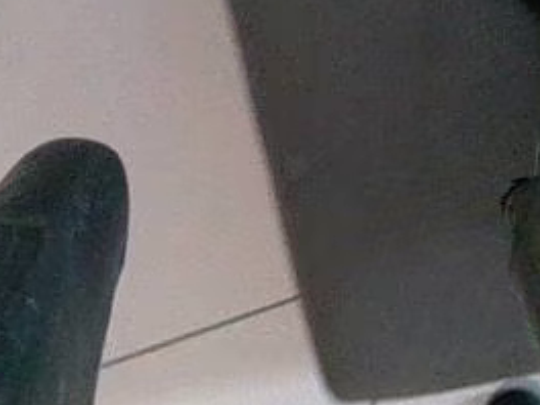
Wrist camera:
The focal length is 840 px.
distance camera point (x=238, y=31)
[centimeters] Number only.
50.7
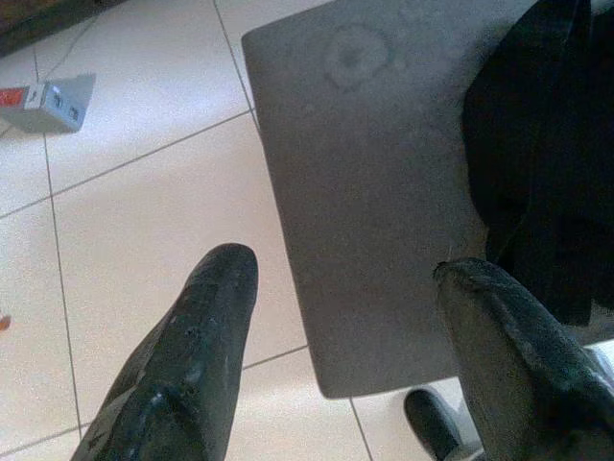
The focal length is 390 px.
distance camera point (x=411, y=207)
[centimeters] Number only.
42.9
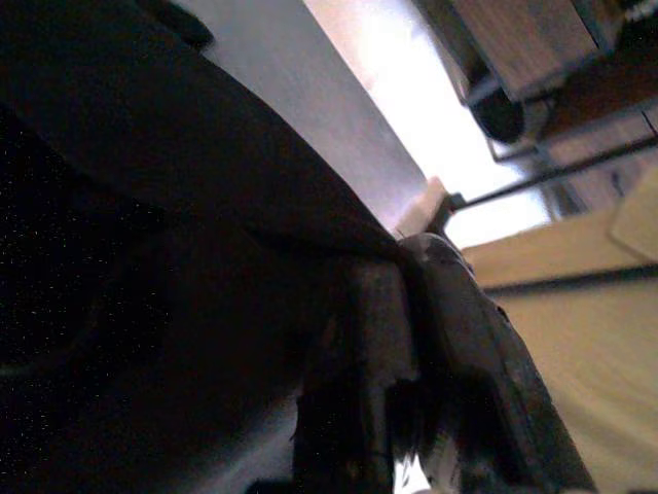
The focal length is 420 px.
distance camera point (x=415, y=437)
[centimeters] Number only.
6.3
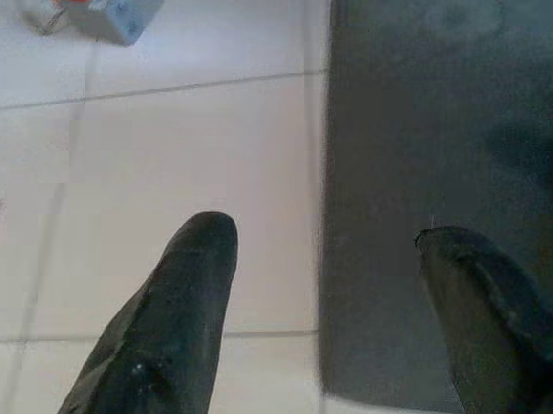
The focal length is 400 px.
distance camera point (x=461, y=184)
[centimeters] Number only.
35.8
